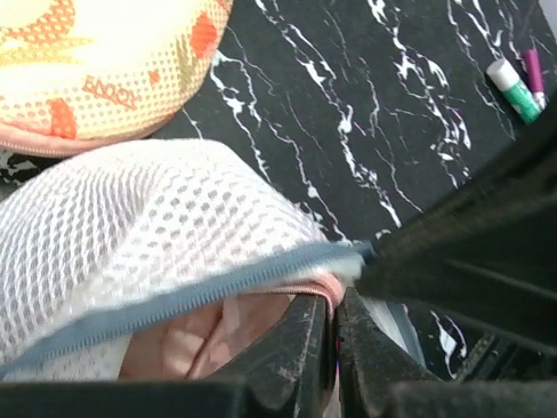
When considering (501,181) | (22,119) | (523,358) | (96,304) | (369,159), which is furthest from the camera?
(523,358)

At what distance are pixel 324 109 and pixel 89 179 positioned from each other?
0.625 feet

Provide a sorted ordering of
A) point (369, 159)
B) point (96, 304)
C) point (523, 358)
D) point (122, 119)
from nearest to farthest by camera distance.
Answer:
point (96, 304) < point (122, 119) < point (369, 159) < point (523, 358)

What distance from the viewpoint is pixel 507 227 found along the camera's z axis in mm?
152

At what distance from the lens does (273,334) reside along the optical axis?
0.103m

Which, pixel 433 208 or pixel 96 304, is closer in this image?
pixel 96 304

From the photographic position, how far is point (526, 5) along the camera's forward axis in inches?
19.14

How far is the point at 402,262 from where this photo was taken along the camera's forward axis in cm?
17.2

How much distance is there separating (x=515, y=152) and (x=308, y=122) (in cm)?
16.7

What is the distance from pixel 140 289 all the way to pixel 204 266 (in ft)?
0.054

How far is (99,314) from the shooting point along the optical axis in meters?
0.126

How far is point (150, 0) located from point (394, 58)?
8.12 inches

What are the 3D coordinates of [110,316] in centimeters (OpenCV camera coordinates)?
(-4.0, 2.6, 12.4)

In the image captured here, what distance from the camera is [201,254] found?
13.1cm

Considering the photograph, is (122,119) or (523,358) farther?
(523,358)

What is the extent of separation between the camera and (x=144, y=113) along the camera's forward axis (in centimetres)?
21.5

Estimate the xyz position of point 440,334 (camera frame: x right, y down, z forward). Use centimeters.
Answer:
(11.8, 9.1, 34.5)

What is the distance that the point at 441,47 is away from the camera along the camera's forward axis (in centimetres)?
40.0

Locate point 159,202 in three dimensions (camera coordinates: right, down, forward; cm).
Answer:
(-3.1, -0.2, 13.7)

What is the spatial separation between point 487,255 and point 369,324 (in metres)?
0.076

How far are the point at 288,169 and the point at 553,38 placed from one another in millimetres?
389

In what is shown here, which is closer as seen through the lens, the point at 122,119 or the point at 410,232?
the point at 410,232

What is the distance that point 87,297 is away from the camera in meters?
0.129
